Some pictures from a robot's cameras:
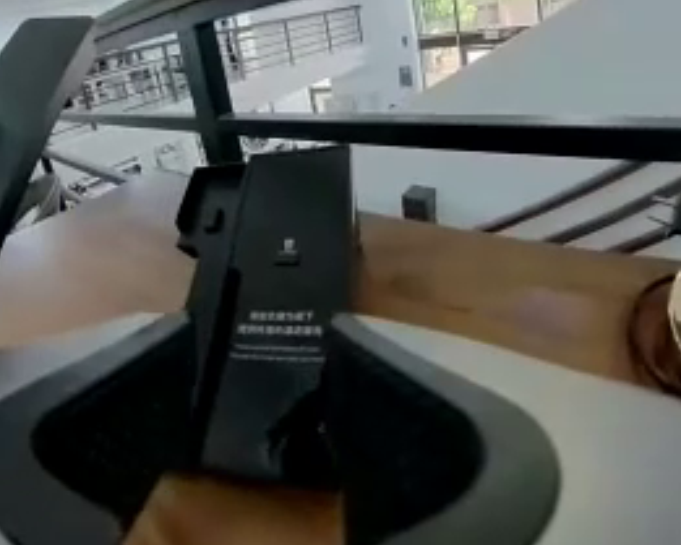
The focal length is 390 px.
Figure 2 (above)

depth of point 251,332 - 0.21 m.
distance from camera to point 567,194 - 1.68 m.
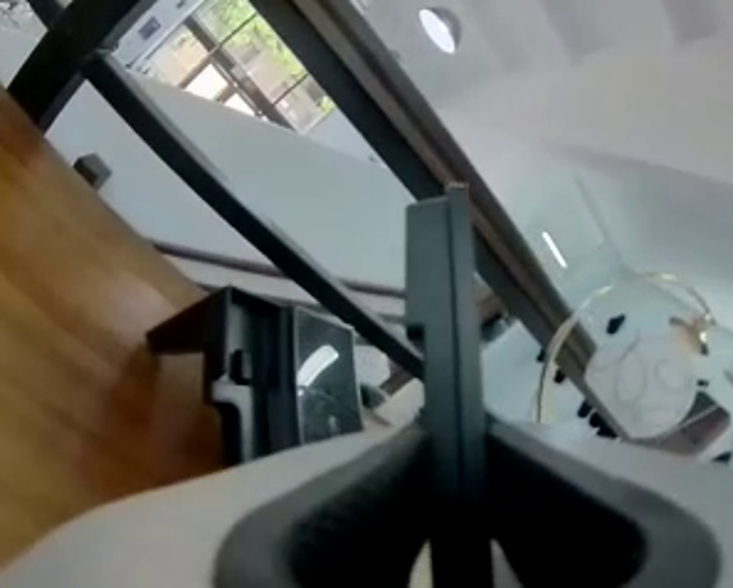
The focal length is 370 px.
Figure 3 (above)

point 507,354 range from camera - 4.19 m.
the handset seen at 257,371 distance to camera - 0.25 m.
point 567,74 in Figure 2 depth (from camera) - 1.42 m.
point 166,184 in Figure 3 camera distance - 1.73 m.
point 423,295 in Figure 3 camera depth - 0.11 m.
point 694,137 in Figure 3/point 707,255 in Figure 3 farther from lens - Point 707,255 in Figure 3.
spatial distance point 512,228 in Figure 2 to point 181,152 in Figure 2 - 4.16 m.
